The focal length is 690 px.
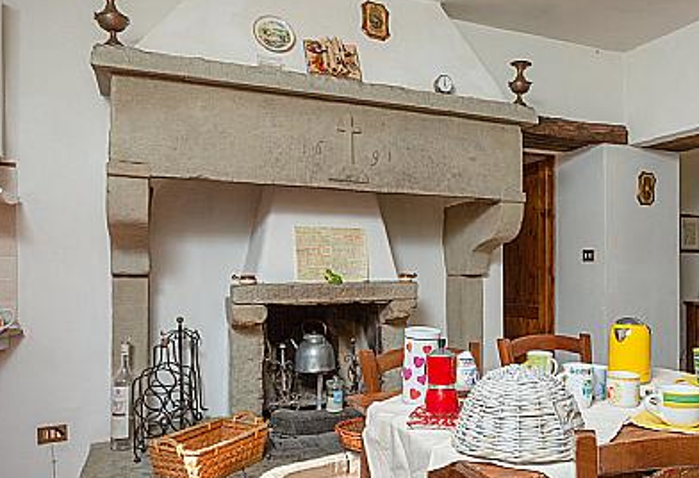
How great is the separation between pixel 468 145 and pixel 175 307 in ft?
6.10

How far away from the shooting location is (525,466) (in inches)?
47.3

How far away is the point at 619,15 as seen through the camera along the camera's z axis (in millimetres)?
4218

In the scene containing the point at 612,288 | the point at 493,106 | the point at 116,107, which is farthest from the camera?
the point at 612,288

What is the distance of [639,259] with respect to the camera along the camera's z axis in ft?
15.5

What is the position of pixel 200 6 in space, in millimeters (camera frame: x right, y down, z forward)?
(-704, -1122, 3534)

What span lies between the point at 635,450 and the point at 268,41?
305 centimetres

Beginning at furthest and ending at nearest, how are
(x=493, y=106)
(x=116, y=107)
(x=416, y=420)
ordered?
1. (x=493, y=106)
2. (x=116, y=107)
3. (x=416, y=420)

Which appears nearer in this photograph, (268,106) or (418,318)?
(268,106)

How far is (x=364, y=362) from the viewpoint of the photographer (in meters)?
2.15

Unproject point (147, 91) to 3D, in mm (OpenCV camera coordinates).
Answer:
(-902, -661, 3312)

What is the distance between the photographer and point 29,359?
139 inches

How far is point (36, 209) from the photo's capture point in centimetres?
359

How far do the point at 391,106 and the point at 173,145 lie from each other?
44.6 inches

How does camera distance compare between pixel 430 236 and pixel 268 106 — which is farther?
pixel 430 236

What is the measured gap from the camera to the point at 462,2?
164 inches

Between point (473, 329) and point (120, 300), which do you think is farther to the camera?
point (473, 329)

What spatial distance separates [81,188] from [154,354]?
92cm

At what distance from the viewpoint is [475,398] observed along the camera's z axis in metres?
1.34

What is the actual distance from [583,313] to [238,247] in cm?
251

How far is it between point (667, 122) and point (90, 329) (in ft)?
12.4

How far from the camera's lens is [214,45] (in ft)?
11.5

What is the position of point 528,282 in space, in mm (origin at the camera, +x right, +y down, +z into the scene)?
(1433, 348, 5327)
